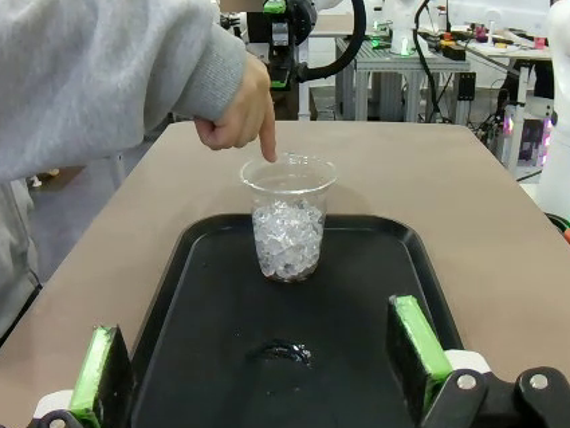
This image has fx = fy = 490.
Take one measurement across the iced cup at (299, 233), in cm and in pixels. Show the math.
True size ≈ 12.5 cm
Endpoints: (284, 154), (308, 277)
Size in the image = √((308 - 284)² + (277 - 154)²) = 125 px
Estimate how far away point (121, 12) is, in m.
0.310
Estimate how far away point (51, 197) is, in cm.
258.5
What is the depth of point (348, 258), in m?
0.502
